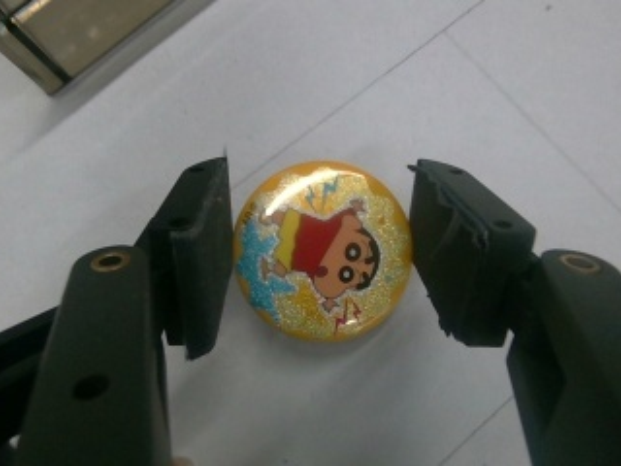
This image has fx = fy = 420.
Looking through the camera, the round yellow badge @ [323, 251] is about 101 mm away.
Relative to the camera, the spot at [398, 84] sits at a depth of 133 mm.
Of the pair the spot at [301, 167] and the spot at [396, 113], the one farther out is the spot at [396, 113].
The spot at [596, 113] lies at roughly 134 mm from the camera.
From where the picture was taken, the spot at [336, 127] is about 129 mm away.
